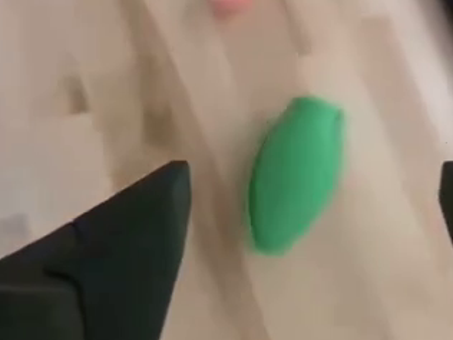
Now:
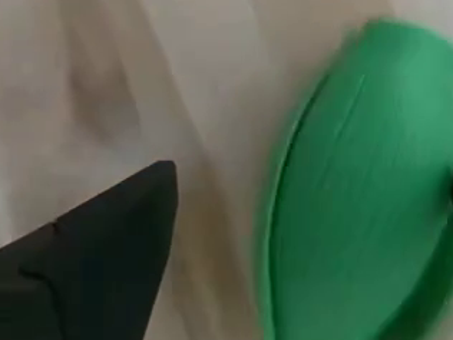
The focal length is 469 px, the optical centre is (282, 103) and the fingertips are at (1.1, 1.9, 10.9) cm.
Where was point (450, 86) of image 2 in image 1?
[338, 132]
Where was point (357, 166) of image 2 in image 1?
[296, 173]
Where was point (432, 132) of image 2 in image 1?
[331, 157]
